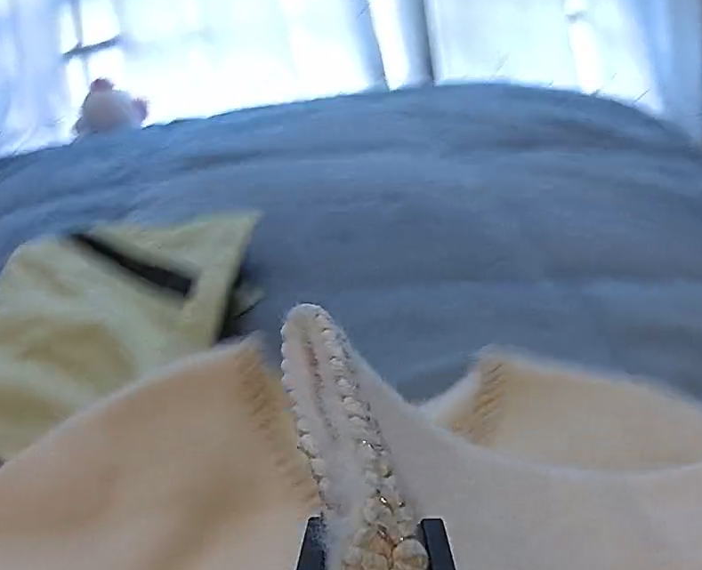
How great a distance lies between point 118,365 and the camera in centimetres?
37.5

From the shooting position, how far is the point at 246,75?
1.146 meters

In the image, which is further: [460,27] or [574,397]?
[460,27]

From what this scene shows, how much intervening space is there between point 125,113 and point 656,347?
114.1 cm

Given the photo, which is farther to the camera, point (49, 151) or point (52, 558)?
point (49, 151)

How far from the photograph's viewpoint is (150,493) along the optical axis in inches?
11.57

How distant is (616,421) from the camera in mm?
329

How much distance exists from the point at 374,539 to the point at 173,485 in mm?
238

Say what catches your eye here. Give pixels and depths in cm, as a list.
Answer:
- folded yellow garment (84, 339): 39.4 cm

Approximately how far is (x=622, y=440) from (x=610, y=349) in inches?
4.29

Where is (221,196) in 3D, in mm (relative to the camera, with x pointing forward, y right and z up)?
(675, -161, 116)

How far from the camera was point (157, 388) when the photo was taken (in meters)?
0.332

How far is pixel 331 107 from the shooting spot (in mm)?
1014

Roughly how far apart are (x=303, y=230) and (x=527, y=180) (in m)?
0.302

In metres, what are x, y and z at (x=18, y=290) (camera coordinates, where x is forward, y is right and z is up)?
(0.457, -0.315, 0.010)

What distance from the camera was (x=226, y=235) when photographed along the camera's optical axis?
18.14 inches

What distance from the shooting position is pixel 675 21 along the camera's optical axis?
0.950 meters

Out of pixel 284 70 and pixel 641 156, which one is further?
pixel 284 70
